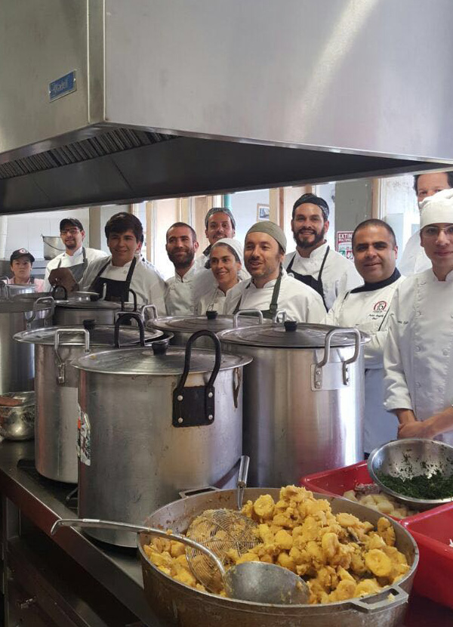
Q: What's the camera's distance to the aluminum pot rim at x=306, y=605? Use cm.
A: 163.2
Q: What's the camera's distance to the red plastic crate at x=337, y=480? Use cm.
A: 222.8
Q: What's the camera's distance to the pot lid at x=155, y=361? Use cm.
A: 220.5
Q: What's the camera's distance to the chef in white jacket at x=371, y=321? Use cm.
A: 368.0
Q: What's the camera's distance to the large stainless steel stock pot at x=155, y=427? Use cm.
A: 209.4
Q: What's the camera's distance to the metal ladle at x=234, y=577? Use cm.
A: 174.7
